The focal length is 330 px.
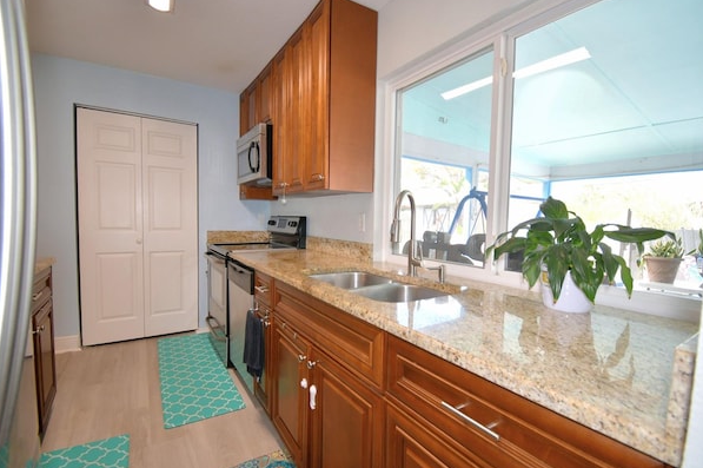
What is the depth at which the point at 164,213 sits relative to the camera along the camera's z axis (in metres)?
3.26

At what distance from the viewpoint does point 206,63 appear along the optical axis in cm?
280

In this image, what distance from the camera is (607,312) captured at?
1.03 meters

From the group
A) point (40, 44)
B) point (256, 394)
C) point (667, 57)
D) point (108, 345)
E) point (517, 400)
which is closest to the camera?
point (517, 400)

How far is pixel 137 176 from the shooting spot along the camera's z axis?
3.13 metres

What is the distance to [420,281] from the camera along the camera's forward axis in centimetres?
154

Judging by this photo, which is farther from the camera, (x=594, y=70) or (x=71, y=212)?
(x=71, y=212)

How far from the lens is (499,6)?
4.39ft

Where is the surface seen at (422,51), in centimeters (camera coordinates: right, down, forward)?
(37, -94, 171)

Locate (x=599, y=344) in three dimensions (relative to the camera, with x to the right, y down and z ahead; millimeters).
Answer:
(584, 260, 765)

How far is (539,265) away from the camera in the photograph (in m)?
1.02

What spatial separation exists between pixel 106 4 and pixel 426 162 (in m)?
2.16

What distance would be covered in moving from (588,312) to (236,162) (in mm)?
3318

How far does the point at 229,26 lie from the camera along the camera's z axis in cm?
224

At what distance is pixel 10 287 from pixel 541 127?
1.59 metres

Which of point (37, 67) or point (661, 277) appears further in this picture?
point (37, 67)

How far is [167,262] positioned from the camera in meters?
3.31

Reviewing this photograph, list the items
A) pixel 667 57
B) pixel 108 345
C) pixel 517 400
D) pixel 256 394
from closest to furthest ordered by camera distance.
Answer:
pixel 517 400 < pixel 667 57 < pixel 256 394 < pixel 108 345

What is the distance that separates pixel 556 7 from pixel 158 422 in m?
2.80

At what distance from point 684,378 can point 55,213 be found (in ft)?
12.5

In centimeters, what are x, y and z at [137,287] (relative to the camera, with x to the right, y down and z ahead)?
(-202, 50, 320)

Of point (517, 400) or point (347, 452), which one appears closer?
point (517, 400)

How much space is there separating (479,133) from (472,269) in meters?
0.65
